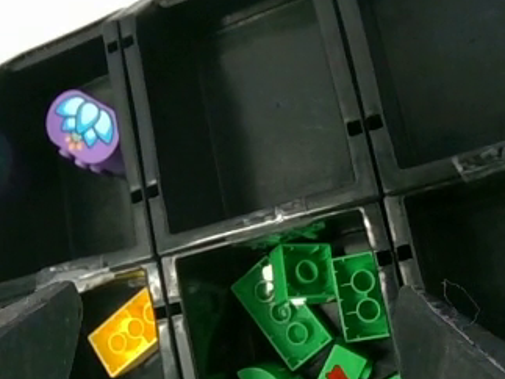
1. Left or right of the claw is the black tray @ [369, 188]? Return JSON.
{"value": "right"}
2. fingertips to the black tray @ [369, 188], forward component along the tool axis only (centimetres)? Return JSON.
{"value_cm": 11.1}
